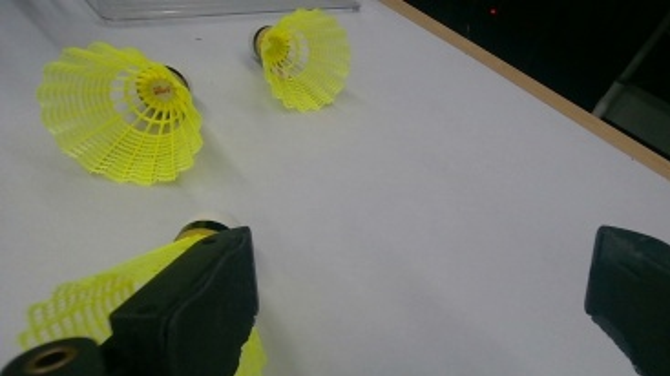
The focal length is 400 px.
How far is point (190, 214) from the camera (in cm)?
19.3
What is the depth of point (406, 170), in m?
0.26
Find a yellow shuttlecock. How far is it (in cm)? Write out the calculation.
Location: (121, 119)
Opposite edges: (100, 173), (140, 53)
Apparent size = sqrt((140 - 100)^2 + (173 - 53)^2) = 126 px
Real size ≈ 6.1 cm
Depth = focal length * real size / apparent size = 400 * 6.1 / 126 = 19.4 cm
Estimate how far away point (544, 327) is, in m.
0.20
